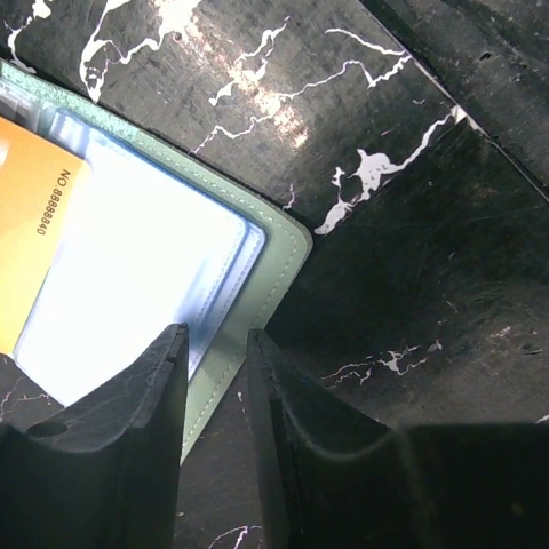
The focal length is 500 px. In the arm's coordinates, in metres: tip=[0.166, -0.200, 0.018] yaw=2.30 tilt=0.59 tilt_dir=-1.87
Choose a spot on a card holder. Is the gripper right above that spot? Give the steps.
Card holder: pixel (261, 263)
Where the gripper would land: (217, 334)
Offset right in the image: about 0.013 m
Offset up in the image: about 0.023 m
Image right, in the arm's axes = (cos(yaw), sin(yaw)) = (cos(2.30), sin(2.30)) = (-0.666, 0.746)
Image up, in the arm's axes = (-sin(yaw), cos(yaw)) = (-0.746, -0.666)
Move = offset right * image right + offset up * image up = 0.013 * (-0.666, 0.746) + 0.023 * (-0.746, -0.666) = (-0.026, -0.006) m
New position = tip + move = (0.166, -0.200) + (-0.026, -0.006) = (0.140, -0.206) m
Length of the move = sqrt((-0.026)^2 + (-0.006)^2) = 0.027 m
Lined up (within 0.02 m)? 0.027 >= 0.02, so no
